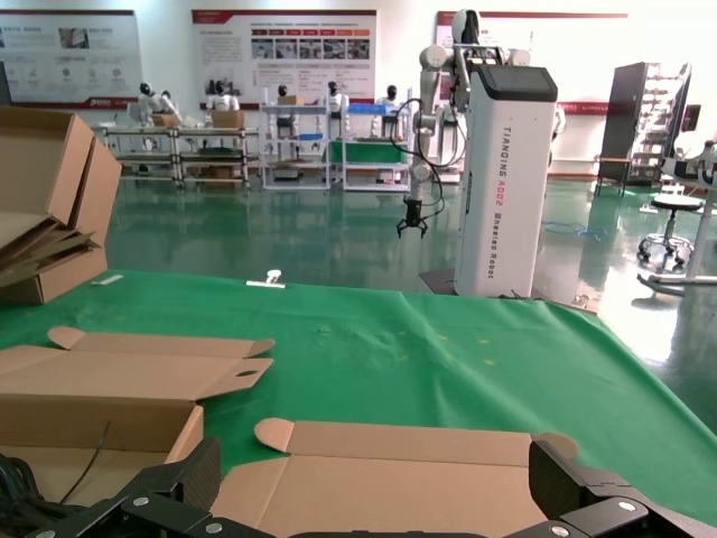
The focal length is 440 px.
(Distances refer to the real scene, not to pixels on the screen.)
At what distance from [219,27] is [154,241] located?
3282 millimetres

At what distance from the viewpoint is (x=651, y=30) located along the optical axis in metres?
4.819

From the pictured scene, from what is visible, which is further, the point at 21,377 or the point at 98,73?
the point at 98,73

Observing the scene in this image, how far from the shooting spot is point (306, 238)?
11.269 ft

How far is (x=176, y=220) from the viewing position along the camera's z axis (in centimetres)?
382.7

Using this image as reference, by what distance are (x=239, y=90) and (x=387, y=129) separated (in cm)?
194.0

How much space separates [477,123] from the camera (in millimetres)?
1453

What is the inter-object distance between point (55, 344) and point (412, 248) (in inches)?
108.22

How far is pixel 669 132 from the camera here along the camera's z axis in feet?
15.473

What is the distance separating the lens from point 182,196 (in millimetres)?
4726

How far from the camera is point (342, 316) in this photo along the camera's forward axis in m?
0.693

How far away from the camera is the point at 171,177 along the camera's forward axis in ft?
17.888

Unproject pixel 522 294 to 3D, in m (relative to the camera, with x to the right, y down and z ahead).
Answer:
(0.570, 0.080, 1.544)

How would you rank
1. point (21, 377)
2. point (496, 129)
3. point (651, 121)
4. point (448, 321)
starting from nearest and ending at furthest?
point (21, 377) < point (448, 321) < point (496, 129) < point (651, 121)

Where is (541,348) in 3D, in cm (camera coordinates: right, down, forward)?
(25.4, 10.7, 61.4)

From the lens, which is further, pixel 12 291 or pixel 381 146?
pixel 381 146

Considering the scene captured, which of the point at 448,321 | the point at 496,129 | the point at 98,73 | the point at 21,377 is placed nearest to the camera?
the point at 21,377

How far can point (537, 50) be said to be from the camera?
497.9 cm

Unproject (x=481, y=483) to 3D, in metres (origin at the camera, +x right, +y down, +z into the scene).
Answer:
(0.103, 0.182, 0.375)

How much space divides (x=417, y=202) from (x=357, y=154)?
3.062 meters

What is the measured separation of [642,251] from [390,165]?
261.9cm

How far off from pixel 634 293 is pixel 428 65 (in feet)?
5.790
